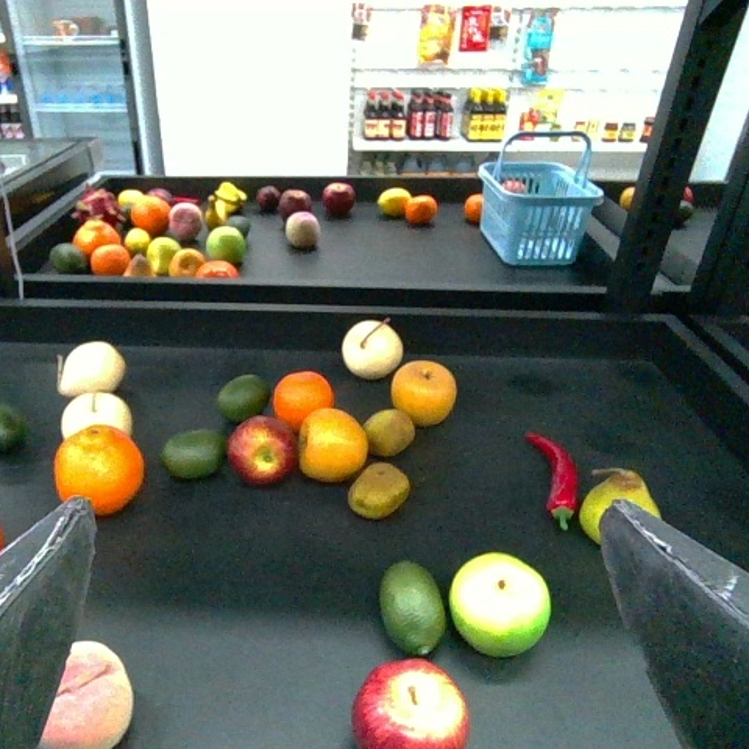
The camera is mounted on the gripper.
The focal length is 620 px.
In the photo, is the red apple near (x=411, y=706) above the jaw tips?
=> No
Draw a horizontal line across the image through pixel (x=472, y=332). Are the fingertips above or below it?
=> Below
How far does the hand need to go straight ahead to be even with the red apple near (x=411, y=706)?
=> 18.0 cm
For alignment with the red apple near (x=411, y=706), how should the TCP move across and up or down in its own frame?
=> Right: 7.3 cm / down: 33.5 cm
